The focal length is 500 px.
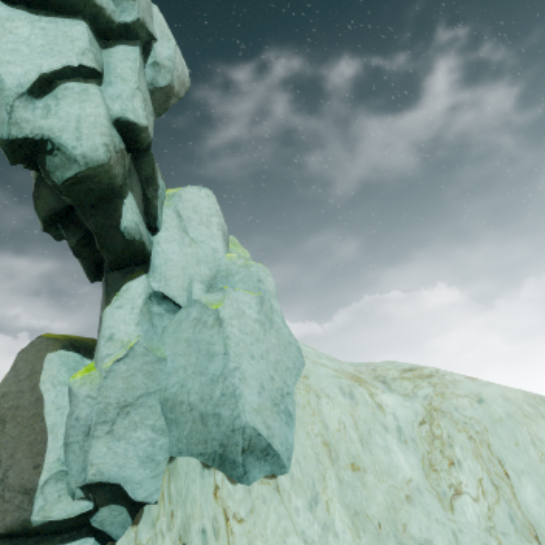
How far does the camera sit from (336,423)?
16290mm

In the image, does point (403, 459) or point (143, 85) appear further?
point (143, 85)

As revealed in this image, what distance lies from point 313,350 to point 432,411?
221 inches

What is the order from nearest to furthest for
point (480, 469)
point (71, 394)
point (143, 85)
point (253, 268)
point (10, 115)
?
point (480, 469) < point (10, 115) < point (71, 394) < point (143, 85) < point (253, 268)

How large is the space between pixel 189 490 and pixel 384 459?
625 centimetres

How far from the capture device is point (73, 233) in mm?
18412

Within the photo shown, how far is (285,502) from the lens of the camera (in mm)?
14993

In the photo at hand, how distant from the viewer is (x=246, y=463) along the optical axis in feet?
50.4

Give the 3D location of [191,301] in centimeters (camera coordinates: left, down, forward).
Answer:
(273, 110, 1838)

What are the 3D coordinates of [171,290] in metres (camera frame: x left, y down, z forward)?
(3.40, 0.71, 18.36)

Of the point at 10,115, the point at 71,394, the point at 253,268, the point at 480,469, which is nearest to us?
the point at 480,469

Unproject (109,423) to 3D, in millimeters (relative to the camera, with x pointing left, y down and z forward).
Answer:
(4941, 4790, 16268)

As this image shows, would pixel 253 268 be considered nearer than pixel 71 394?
No

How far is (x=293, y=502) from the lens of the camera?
14967 mm

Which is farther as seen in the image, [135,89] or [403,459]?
[135,89]

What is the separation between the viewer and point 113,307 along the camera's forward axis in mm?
17720

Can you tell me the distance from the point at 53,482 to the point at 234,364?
6.60m

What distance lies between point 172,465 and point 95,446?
7.84 ft

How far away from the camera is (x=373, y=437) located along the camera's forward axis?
15992 mm

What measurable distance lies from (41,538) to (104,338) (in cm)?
662

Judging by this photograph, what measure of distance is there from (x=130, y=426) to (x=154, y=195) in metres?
8.32

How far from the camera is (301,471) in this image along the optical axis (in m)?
15.6

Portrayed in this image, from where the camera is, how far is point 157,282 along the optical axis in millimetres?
18388
